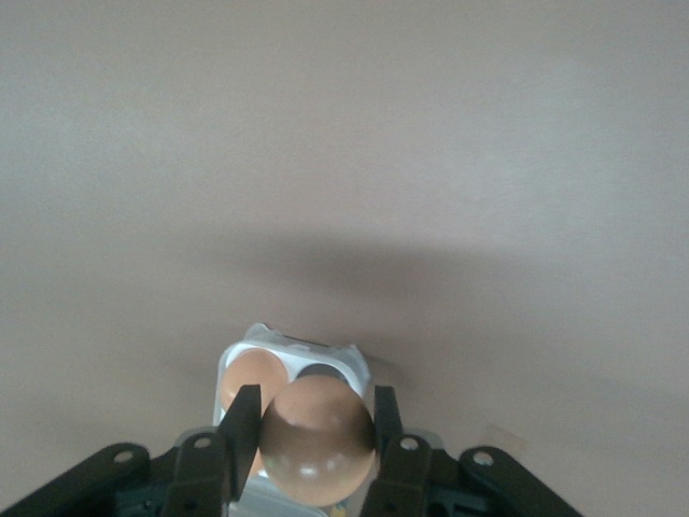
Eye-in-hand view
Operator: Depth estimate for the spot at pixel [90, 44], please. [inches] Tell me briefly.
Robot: It's about 12.9 in away.
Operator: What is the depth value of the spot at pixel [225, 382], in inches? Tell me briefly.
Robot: Depth: 10.5 in.
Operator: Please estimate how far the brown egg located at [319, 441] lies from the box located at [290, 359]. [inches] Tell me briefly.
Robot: They're about 5.6 in apart.
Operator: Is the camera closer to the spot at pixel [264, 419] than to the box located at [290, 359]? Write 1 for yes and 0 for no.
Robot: 1
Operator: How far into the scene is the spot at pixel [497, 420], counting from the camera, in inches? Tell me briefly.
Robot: Roughly 11.0 in.
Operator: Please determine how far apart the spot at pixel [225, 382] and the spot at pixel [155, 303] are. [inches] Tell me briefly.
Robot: About 4.4 in apart.
